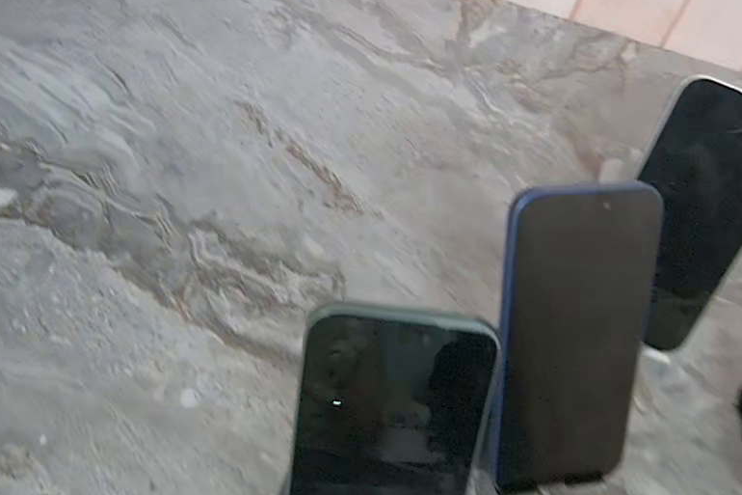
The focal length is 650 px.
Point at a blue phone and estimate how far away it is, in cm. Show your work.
Location: (584, 232)
Endpoints: (558, 482), (589, 183)
Size in pixels = √((589 - 558)² + (482 - 183)²) = 301 px
Real size ≈ 14.4 cm
Depth = focal length · real size / size in pixels = 650 · 14.4 / 301 = 31.1 cm
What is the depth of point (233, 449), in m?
0.354
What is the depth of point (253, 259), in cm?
40.9
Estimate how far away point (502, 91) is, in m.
0.500
